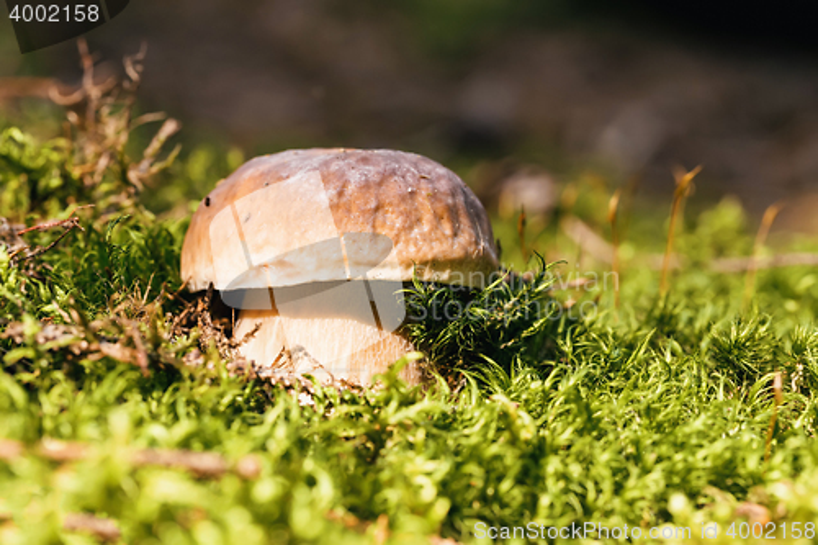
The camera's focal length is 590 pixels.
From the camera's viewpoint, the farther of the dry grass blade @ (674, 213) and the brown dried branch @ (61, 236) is the dry grass blade.
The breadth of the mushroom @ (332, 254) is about 69 millimeters.
